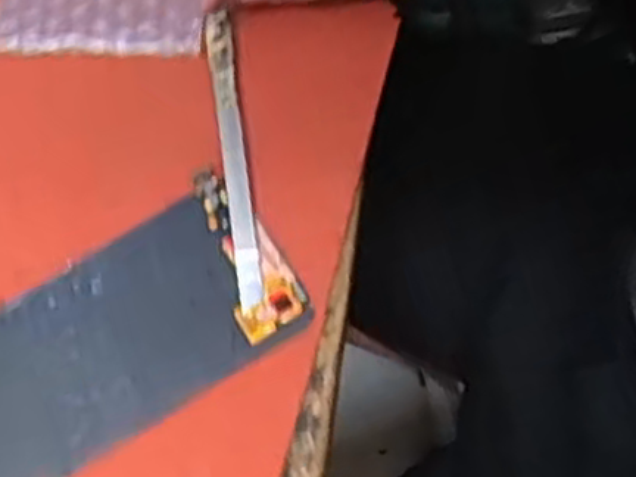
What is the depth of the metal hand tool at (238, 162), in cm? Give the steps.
Edge pixels: (215, 11), (253, 312)
Actual size parallel to the image plane ≈ 11.9 cm
Size in pixels = sqrt((253 - 215)^2 + (312 - 11)^2) = 303 px
Focal length ≈ 1040 px
Depth = focal length * actual size / size in pixels = 1040 * 11.9 / 303 = 40.8 cm
